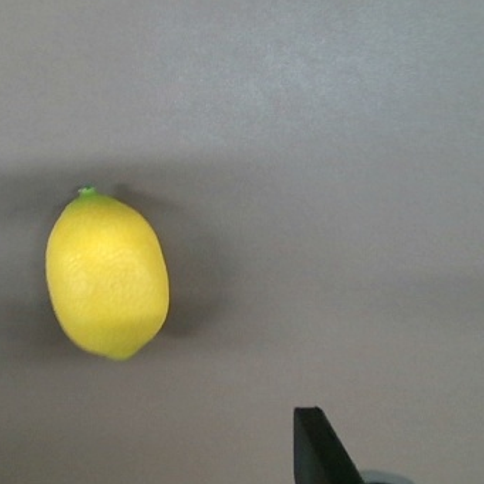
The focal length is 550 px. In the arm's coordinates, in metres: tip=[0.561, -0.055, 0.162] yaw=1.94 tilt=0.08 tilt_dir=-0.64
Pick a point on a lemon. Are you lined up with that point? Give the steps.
Lemon: at (107, 281)
Spot straight below the gripper: (161, 299)
Error right in the image: about -0.025 m
Error up in the image: about 0.012 m
Image right, in the arm's axes = (cos(yaw), sin(yaw)) = (cos(1.94), sin(1.94)) = (-0.361, 0.933)
Image up, in the arm's axes = (-sin(yaw), cos(yaw)) = (-0.933, -0.361)
Move = error right * image right + error up * image up = -0.025 * (-0.361, 0.933) + 0.012 * (-0.933, -0.361) = (-0.002, -0.028) m
Goal = tip + move = (0.561, -0.055) + (-0.002, -0.028) = (0.559, -0.083) m
Distance to move = sqrt((-0.002)^2 + (-0.028)^2) = 0.028 m
Lined up (within 0.02 m)? 0.028 >= 0.02, so no
